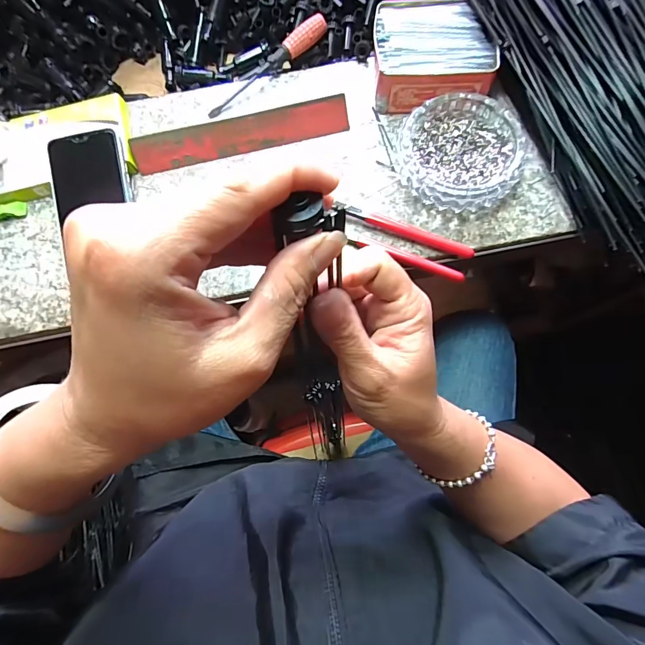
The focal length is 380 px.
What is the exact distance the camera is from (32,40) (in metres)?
0.448

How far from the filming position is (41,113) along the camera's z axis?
41.9cm

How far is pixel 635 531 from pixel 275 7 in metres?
0.602

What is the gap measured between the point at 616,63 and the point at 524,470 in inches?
14.28

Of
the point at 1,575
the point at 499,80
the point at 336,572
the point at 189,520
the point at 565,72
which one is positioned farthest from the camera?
the point at 499,80

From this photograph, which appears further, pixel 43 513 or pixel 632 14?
pixel 632 14

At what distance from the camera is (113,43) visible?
0.462m

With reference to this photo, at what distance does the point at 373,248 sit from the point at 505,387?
26.0 cm

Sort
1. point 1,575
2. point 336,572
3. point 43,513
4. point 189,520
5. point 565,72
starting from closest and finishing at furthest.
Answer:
point 43,513 → point 1,575 → point 336,572 → point 189,520 → point 565,72

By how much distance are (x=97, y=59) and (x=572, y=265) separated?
105.5cm

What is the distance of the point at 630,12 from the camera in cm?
33.4

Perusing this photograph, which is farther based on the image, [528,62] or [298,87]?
[298,87]

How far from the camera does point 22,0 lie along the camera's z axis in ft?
1.503

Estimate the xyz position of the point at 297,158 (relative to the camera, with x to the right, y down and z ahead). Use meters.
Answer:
(-0.027, -0.179, 0.415)

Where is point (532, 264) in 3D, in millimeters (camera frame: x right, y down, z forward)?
(548, -151, 996)

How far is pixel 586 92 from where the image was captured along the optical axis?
349 mm

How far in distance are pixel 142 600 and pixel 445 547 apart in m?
0.186

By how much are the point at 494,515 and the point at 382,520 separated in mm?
112

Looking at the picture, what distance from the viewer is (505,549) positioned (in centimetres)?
26.9

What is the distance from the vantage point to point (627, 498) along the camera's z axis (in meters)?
0.924

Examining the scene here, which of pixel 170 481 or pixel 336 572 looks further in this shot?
pixel 170 481

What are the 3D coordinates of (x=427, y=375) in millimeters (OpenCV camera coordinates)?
(55, 28, 201)

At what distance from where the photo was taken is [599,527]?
25.3 centimetres
